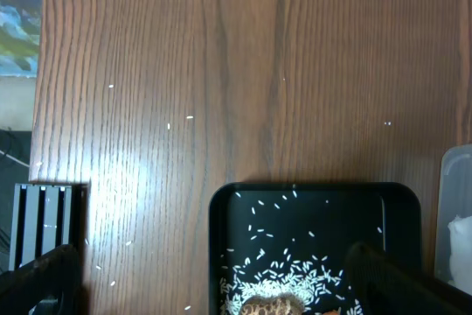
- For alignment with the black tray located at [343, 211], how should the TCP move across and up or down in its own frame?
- 13 centimetres to the right; 10 centimetres down
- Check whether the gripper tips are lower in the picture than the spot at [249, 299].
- no
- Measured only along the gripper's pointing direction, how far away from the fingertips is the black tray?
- 16 centimetres
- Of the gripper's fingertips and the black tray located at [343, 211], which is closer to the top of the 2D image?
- the black tray located at [343, 211]
